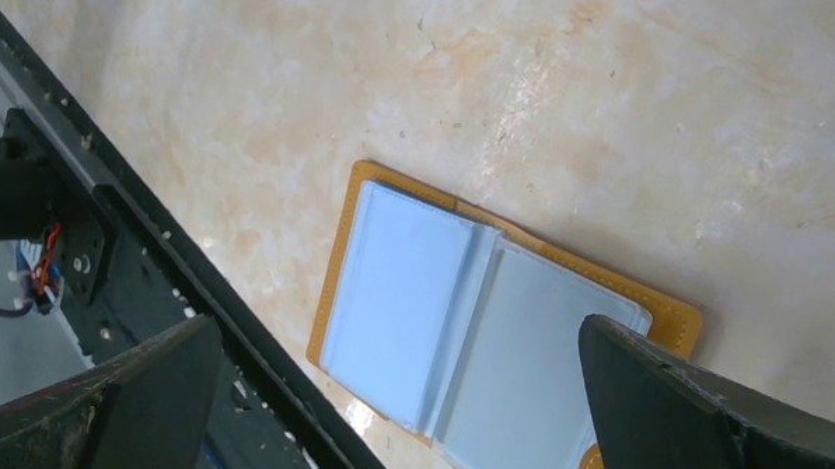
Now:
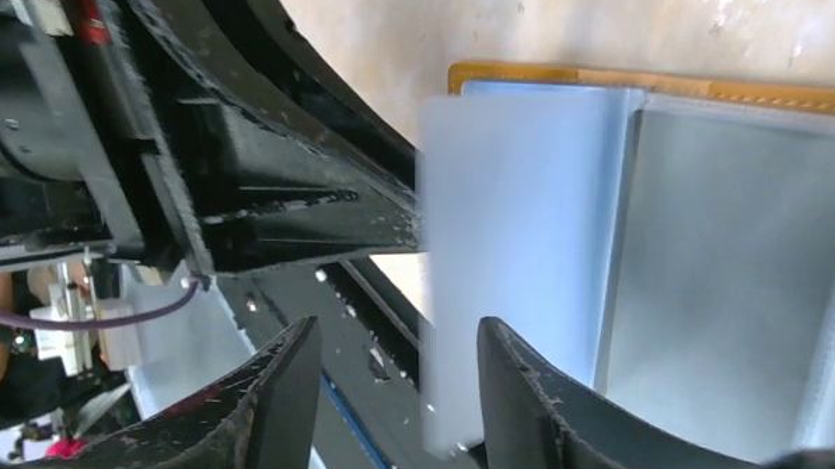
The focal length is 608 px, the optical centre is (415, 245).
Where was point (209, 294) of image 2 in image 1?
[48, 317]
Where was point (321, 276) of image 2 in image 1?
[190, 313]
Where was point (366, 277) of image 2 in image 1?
[233, 318]
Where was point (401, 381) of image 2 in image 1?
[262, 411]
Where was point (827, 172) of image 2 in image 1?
[584, 290]
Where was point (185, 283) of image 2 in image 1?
[18, 303]
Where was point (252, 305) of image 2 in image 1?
[106, 333]
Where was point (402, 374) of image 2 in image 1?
[264, 405]
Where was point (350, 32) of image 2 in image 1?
[251, 110]
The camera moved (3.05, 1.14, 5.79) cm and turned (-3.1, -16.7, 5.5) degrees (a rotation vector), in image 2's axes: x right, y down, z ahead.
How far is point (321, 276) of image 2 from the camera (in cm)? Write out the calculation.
Same point in image 1: (190, 313)
Lens distortion: small
Corrected for the turn = (190, 313) rotated by (3.1, 16.7, -5.5) degrees = (382, 288)
Parallax in x = 382 - 321 = 61 px
Pixels from centre = 382 - 415 = -33 px
Depth = (focal length * move right - pixels from centre * move ahead) / parallax = (608 * 3.05 - (-33) * 5.79) / 61 = (1854.4 - (-191.07)) / 61 = 2045.47 / 61 = 33.5 cm
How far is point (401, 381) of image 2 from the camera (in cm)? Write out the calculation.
Same point in image 1: (262, 411)
Lens distortion: small
Corrected for the turn = (262, 411) rotated by (3.1, 16.7, -5.5) degrees = (457, 377)
Parallax in x = 457 - 401 = 56 px
Pixels from centre = 457 - 415 = 42 px
Depth = (focal length * move right - pixels from centre * move ahead) / parallax = (608 * 3.05 - 42 * 5.79) / 56 = (1854.4 - 243.18) / 56 = 1611.22 / 56 = 28.8 cm
